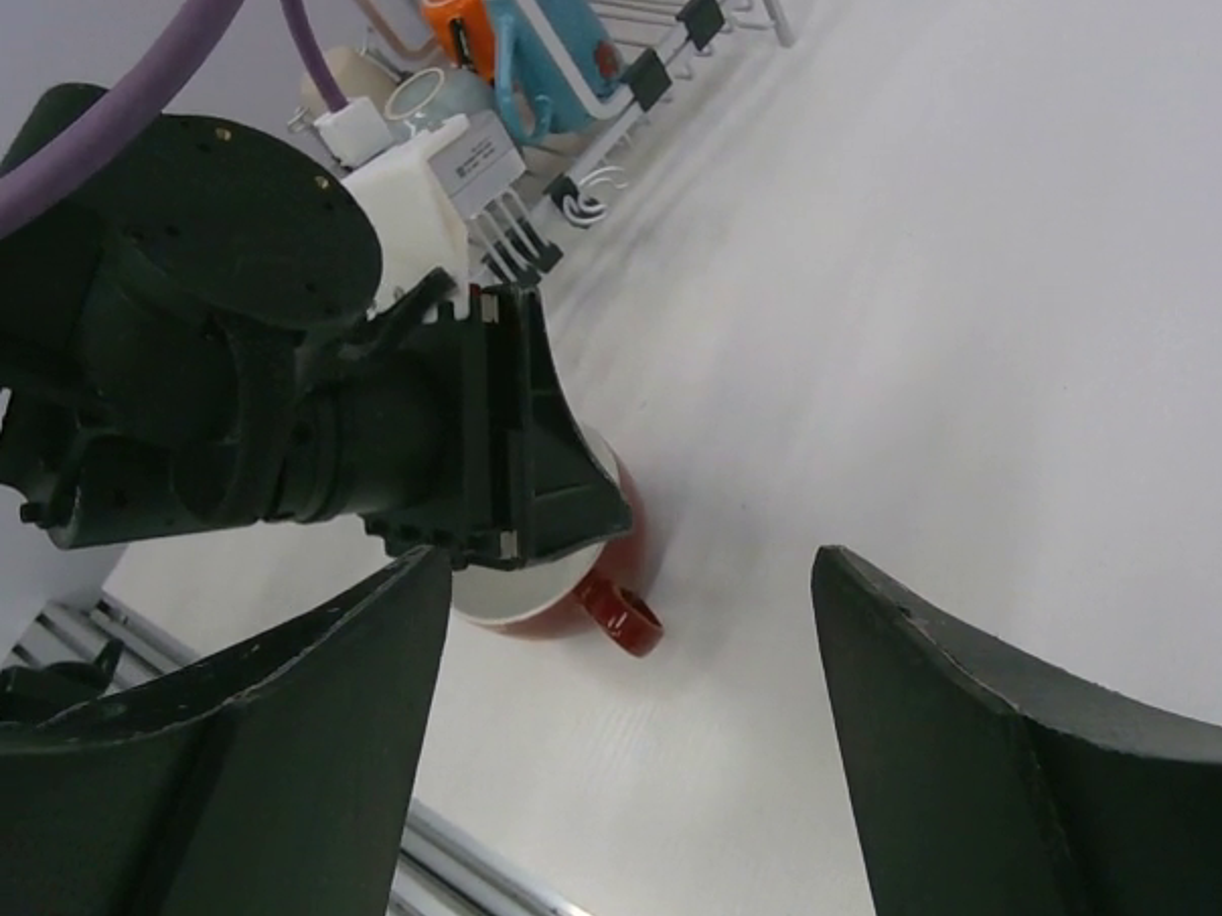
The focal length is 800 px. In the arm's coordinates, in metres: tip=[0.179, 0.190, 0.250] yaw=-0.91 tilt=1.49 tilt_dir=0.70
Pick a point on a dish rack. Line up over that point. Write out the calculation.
Dish rack: at (511, 223)
Where the gripper would land: (900, 795)
Gap right in the image: about -0.160 m
Gap up in the image: about 0.335 m
Image right, in the arm's axes = (cos(yaw), sin(yaw)) = (cos(-0.91), sin(-0.91)) = (0.614, -0.790)
Image up, in the arm's axes = (-sin(yaw), cos(yaw)) = (0.790, 0.614)
Move = gap right * image right + gap up * image up = -0.160 * (0.614, -0.790) + 0.335 * (0.790, 0.614) = (0.166, 0.332) m
Target = tip + move = (0.179, 0.190) + (0.166, 0.332) = (0.345, 0.522) m
Distance to move = sqrt(0.166^2 + 0.332^2) = 0.371 m
Lined up before the move (within 0.02 m)? 0.371 >= 0.02, so no
